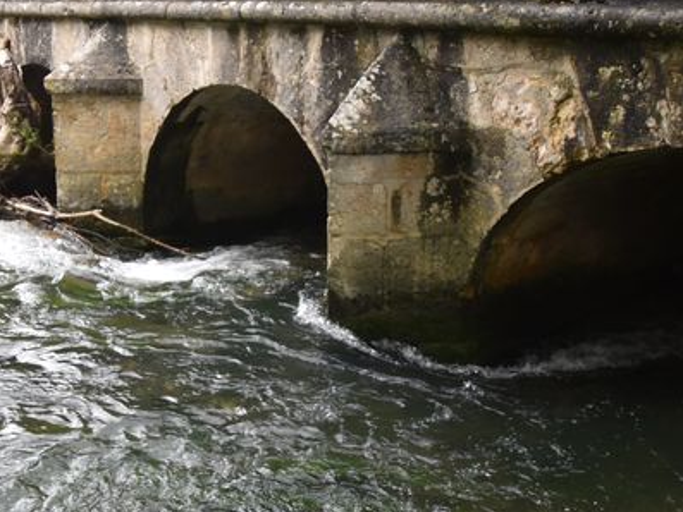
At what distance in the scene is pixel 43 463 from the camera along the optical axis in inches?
163

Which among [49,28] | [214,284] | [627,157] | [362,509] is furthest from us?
[49,28]

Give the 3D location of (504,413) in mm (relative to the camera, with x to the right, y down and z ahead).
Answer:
(854, 841, 4915)

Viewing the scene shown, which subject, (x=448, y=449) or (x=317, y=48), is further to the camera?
(x=317, y=48)

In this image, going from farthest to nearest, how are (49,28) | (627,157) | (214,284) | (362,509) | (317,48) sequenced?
(49,28), (214,284), (317,48), (627,157), (362,509)

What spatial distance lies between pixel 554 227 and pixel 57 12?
564 cm

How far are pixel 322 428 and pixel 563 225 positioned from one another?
2.07m

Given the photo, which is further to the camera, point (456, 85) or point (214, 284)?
point (214, 284)

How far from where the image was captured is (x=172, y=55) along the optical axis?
712cm

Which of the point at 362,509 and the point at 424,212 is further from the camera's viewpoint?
the point at 424,212

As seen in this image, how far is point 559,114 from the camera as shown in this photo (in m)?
4.45

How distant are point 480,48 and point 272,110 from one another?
3.90 meters

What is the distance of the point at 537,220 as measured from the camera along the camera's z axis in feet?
17.3

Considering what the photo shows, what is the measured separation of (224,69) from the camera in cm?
657

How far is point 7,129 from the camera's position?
9.06 m

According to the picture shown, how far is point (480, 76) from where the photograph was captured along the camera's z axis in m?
4.75

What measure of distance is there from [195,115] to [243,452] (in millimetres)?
4181

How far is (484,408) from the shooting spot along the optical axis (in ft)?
16.2

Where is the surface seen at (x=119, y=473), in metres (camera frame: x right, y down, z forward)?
(-1.10, 1.05, 4.10)

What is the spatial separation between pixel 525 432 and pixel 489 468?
474 millimetres

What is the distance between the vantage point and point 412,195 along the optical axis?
16.4 ft

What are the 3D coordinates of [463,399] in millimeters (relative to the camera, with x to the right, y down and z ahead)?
(652, 794, 5041)

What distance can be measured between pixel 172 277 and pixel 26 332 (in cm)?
170
